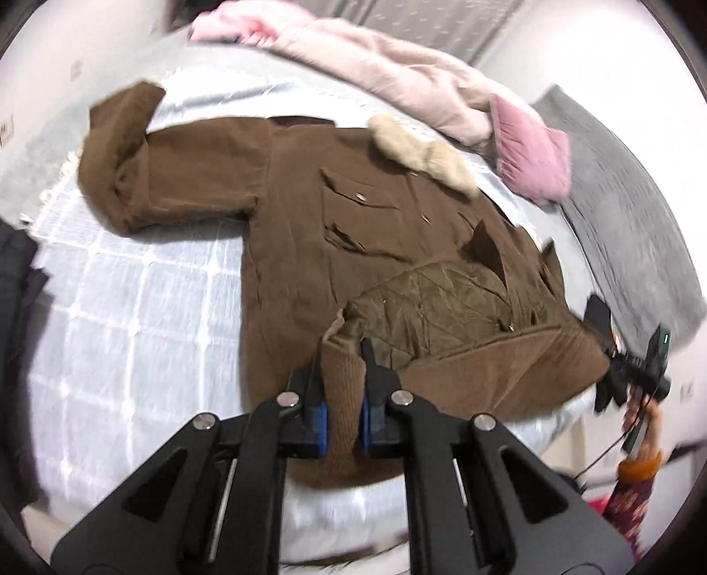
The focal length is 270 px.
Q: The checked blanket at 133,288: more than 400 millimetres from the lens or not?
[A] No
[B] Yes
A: [A]
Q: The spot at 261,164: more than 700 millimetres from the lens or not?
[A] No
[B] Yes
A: [A]
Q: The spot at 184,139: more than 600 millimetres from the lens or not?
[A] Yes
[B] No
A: [B]
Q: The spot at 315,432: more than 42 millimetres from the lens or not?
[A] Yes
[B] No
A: [A]
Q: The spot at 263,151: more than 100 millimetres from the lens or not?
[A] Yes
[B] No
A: [A]
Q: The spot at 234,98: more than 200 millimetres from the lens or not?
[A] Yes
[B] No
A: [A]
